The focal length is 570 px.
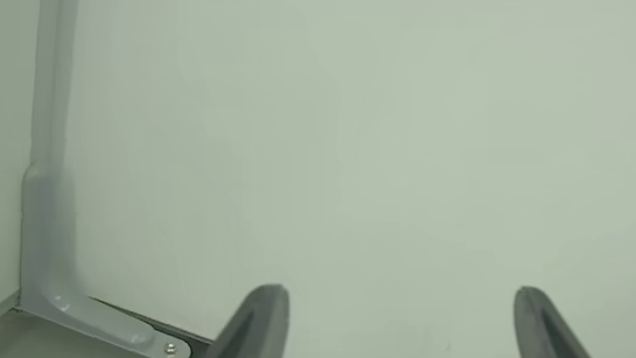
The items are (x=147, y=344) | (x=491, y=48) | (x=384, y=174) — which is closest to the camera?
(x=491, y=48)

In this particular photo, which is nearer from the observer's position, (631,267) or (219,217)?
(631,267)

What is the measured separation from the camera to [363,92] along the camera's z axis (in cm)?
62.2

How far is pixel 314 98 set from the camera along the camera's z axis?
637mm

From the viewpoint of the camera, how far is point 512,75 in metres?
0.576

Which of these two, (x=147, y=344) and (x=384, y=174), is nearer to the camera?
(x=384, y=174)

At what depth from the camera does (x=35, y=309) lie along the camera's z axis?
741mm

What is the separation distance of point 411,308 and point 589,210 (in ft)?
0.793

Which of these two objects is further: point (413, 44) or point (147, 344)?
point (147, 344)

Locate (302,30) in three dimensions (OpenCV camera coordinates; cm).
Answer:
(-1.1, -14.7, 61.8)

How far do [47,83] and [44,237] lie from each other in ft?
0.593

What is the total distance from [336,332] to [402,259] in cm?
14.2

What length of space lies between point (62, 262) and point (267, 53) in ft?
1.244

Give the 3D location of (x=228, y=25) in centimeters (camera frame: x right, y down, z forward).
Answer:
(-8.7, -15.4, 63.5)

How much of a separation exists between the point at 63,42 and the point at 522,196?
1.706 ft

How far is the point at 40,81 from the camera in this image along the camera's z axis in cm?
66.4

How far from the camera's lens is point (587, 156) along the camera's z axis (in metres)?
0.581

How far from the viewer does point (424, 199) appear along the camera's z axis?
641 millimetres

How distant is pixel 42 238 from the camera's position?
0.722 m

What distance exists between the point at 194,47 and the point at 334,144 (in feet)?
0.576

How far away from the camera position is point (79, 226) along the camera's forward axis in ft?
2.523

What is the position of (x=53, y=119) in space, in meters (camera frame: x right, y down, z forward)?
(-0.293, -0.063, 0.703)

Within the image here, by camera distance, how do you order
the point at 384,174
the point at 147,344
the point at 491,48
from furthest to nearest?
the point at 147,344 > the point at 384,174 > the point at 491,48
